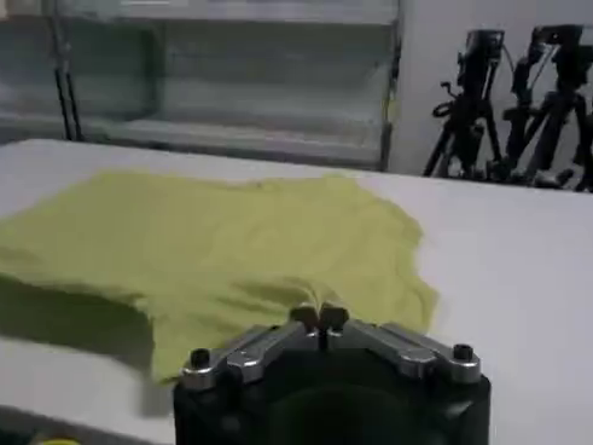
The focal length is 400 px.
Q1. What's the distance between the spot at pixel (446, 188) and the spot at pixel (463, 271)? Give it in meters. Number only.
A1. 0.29

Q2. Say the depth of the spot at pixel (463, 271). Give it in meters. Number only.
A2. 0.41

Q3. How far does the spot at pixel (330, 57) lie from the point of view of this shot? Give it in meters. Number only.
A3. 1.44

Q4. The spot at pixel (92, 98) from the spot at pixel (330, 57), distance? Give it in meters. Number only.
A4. 0.81

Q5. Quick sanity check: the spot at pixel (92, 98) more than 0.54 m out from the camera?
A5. Yes.

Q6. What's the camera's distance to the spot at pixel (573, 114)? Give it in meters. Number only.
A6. 1.21

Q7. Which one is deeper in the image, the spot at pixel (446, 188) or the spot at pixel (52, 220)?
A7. spot at pixel (446, 188)

